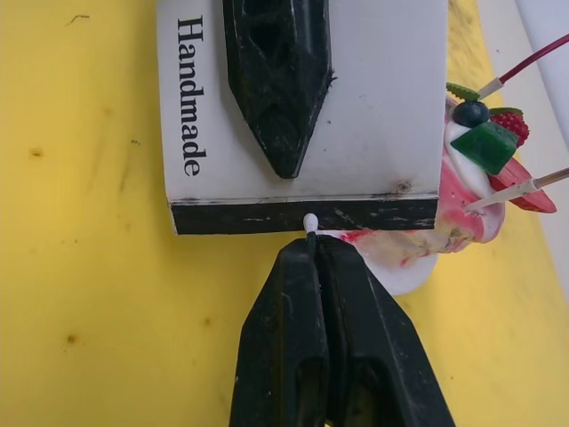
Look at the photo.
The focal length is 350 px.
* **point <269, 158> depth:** 101 millimetres
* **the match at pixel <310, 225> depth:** 107 millimetres
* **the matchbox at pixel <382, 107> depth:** 97 millimetres
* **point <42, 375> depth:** 107 millimetres
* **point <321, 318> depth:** 65 millimetres
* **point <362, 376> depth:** 59 millimetres
